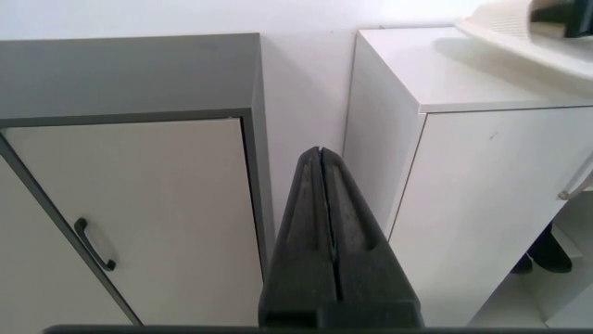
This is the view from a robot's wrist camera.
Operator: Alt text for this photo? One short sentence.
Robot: A dark gripper points toward two pale-doored cabinets against a white wall.
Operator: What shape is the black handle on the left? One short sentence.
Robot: It is a curved bar, like a shallow arch.
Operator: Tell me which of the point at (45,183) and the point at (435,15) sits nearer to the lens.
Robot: The point at (45,183).
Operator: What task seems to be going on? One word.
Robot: Unclear
